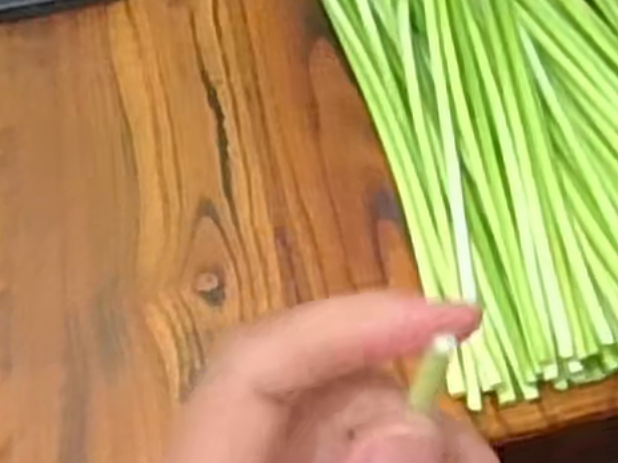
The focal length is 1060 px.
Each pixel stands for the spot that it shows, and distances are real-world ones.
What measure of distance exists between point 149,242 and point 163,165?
38mm

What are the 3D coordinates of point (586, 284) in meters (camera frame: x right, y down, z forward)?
(0.108, 0.021, 0.403)

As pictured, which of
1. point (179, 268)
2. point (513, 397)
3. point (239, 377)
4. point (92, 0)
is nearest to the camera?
point (239, 377)

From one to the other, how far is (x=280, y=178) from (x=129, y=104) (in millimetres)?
82

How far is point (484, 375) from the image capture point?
0.41m

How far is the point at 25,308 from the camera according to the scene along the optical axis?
45.3cm

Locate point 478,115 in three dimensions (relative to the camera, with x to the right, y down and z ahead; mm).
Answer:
(73, -50, 447)

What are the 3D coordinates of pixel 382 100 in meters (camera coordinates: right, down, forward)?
(0.033, -0.059, 0.474)

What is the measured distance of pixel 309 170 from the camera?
1.544 feet

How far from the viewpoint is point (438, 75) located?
0.46 metres

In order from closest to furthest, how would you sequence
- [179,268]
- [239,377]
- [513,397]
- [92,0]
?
[239,377] → [513,397] → [179,268] → [92,0]

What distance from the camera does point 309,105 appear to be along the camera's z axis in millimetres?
489

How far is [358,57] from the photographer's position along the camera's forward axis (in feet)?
1.60

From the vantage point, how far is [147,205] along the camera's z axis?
1.540 feet

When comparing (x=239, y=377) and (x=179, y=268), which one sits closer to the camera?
(x=239, y=377)

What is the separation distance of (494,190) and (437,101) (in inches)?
2.04

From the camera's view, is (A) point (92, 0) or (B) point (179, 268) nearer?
(B) point (179, 268)

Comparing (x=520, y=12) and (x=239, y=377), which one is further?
(x=520, y=12)

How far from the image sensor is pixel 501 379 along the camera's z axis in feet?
1.32

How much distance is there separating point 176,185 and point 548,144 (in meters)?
0.16

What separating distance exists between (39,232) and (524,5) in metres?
0.24

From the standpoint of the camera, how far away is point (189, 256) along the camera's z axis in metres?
0.46

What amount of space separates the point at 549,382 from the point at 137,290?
0.17m
